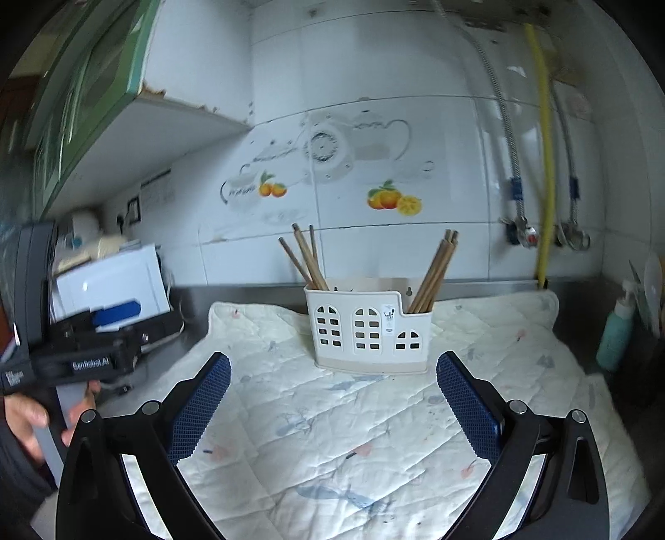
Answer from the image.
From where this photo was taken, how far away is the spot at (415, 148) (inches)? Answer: 15.8 in from the camera.
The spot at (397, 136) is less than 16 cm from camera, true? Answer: no
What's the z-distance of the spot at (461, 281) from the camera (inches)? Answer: I'd estimate 17.6 in.
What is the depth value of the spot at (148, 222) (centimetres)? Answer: Close to 63.0 cm.
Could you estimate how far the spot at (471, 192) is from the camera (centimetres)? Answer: 39.7 cm or so.
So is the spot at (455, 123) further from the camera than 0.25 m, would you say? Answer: yes
